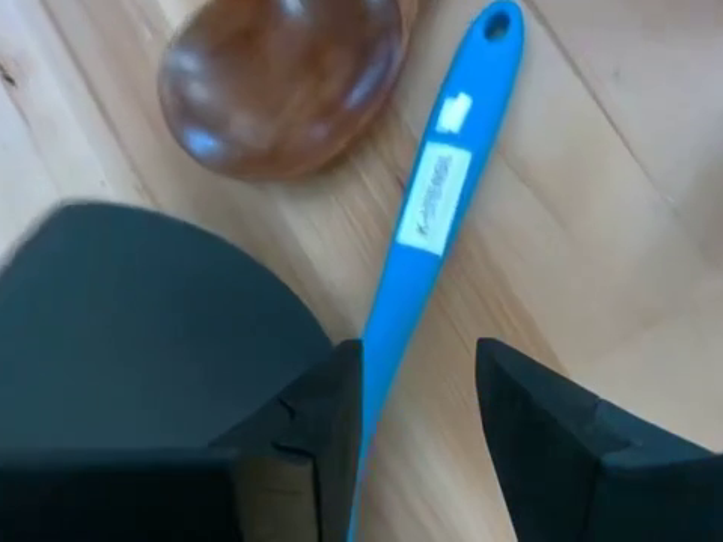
Query: Q: distance between the spot at pixel [279, 187] and the spot at pixel [597, 345] in cm? Number only.
Result: 9.7
Query: From where this photo was taken, how far away is the blue handle at [425, 211] in cm? Number only.
Result: 11.8
Query: If you measured from the camera, would the spot at pixel [247, 426] or the spot at pixel [184, 56] be closer?
Result: spot at pixel [247, 426]
Query: What's the z-distance of the spot at pixel [628, 53] from the camera in cm? Number only.
Result: 12.3
Query: The spot at pixel [597, 345] and the spot at pixel [279, 187]: which one is nearer to the camera?
Result: spot at pixel [597, 345]
Query: Tell me how much more distant the spot at pixel [27, 392] is than the spot at pixel [536, 497]. In cm, please. Number only.
Result: 4.6
Query: What is the Euclidean distance between the spot at pixel [628, 53] and the blue handle at [425, 211] in cm? Number only.
Result: 6.8
Query: Distance from the spot at pixel [184, 56] to the spot at pixel [247, 426] in cm? Number only.
Result: 9.6
